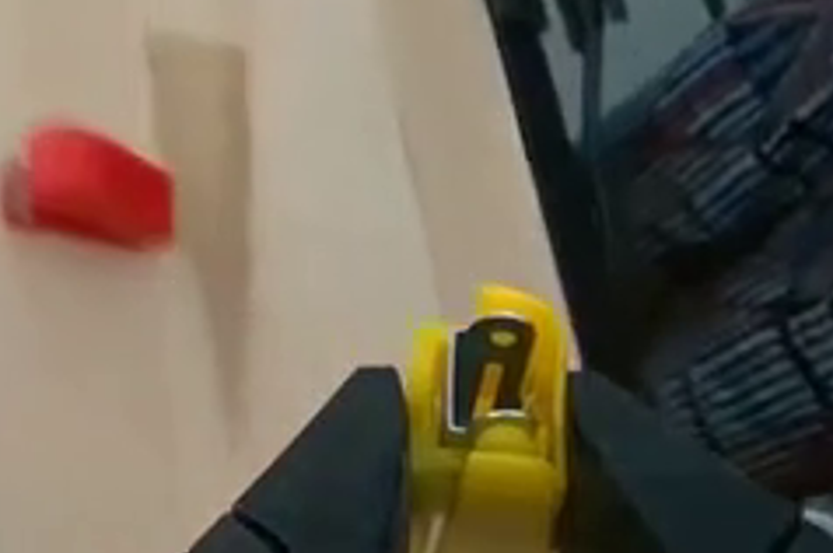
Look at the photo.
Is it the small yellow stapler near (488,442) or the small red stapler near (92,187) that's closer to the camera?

The small yellow stapler.

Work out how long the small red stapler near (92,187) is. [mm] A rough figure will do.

38 mm.

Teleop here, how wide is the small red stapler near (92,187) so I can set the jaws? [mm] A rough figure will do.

25 mm.

